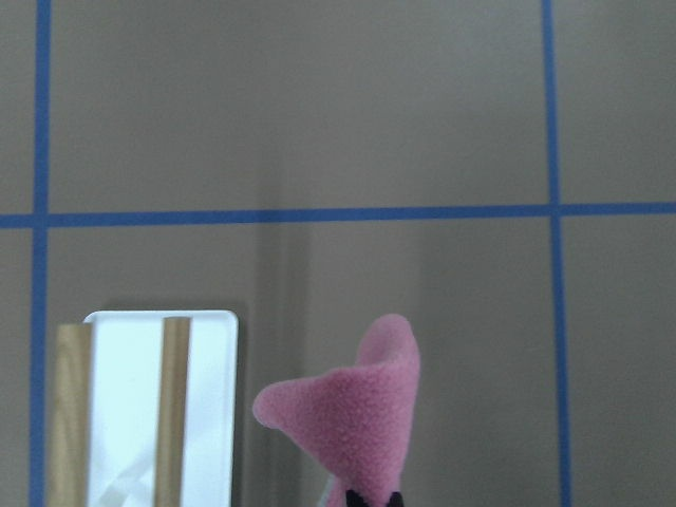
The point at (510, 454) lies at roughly 15.7 inches from the camera.
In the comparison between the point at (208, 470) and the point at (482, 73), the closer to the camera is the point at (208, 470).
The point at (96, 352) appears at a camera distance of 13.9 inches.
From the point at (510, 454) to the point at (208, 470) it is 9.4 inches.
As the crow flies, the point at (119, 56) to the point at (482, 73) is 11.4 inches.
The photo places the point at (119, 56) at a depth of 14.5 inches.
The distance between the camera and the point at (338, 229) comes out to 15.2 inches.
